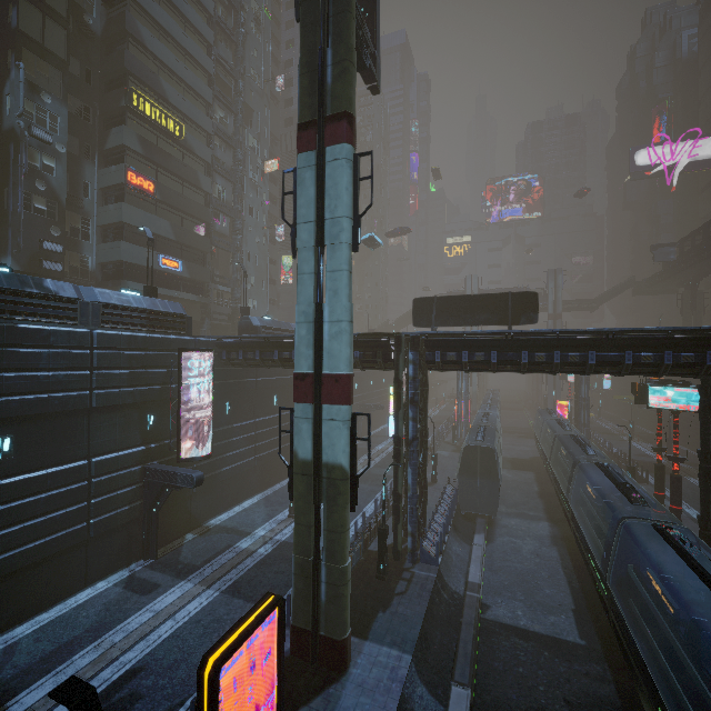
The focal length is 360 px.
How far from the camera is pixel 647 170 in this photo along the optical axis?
68375 millimetres

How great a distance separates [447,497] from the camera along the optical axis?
26234 mm

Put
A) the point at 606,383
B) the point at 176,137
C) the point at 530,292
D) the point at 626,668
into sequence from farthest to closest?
the point at 606,383
the point at 176,137
the point at 530,292
the point at 626,668

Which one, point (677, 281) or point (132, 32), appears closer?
point (132, 32)

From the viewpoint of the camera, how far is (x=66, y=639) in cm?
1345

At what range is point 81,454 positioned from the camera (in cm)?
1623

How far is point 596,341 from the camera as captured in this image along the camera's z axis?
50.6 feet

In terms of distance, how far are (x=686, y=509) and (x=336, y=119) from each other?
34382 millimetres

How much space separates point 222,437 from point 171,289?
15.8 meters

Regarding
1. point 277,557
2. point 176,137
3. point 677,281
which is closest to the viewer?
point 277,557

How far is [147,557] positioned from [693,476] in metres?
45.5

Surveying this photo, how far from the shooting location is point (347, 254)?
12289 mm

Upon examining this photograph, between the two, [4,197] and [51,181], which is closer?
[4,197]

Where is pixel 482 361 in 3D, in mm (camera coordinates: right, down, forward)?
(6306, 303, 17625)

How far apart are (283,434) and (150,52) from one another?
112 ft

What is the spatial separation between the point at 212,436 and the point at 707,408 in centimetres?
2606

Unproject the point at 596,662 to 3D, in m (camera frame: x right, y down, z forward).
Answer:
(9.44, 12.06, 13.95)

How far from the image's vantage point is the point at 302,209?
42.0 feet

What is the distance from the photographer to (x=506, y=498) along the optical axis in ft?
100

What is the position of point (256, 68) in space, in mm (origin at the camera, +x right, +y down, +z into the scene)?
(-13128, -37917, 46938)

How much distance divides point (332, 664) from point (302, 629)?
4.78 feet

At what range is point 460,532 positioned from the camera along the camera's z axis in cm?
2355

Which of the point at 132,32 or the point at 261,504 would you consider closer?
the point at 261,504
